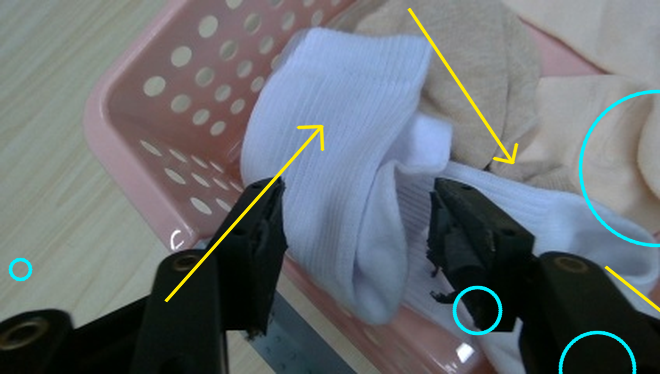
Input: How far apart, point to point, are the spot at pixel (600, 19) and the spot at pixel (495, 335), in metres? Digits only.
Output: 0.161
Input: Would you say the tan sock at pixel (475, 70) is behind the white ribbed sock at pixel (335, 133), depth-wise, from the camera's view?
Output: yes
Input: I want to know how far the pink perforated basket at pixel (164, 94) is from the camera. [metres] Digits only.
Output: 0.132
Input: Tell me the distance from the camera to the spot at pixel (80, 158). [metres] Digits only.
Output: 0.211
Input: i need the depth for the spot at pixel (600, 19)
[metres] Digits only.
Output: 0.166
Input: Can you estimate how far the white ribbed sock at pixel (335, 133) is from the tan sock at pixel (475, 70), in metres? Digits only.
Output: 0.073
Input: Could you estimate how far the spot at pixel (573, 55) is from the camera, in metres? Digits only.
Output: 0.167
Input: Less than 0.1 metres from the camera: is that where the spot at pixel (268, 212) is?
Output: yes
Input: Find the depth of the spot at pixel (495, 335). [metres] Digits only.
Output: 0.126
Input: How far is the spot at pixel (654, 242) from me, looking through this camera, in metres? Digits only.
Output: 0.111
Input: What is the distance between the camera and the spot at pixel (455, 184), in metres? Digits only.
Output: 0.096
